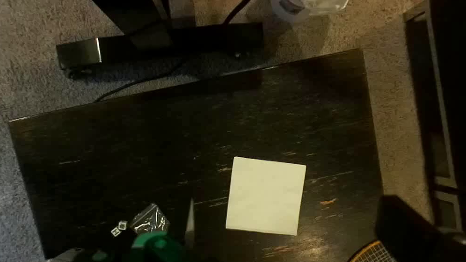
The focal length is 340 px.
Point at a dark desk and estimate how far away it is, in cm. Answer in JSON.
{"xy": [144, 149], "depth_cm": 78.0}
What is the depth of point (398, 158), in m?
1.264
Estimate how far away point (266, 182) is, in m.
0.797
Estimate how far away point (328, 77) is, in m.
0.776
